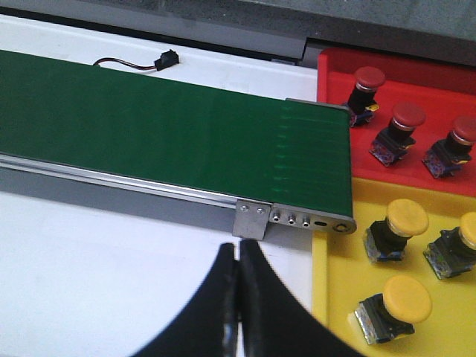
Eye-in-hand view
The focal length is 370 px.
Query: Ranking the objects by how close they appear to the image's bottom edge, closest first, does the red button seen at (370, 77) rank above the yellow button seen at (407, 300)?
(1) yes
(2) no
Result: 2
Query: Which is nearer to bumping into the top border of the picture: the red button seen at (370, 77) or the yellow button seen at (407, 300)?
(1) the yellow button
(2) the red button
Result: 2
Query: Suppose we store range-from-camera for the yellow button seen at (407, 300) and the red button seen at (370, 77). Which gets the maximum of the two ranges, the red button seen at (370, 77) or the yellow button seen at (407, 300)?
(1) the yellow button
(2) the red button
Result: 2
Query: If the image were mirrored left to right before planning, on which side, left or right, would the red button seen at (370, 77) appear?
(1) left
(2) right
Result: 1
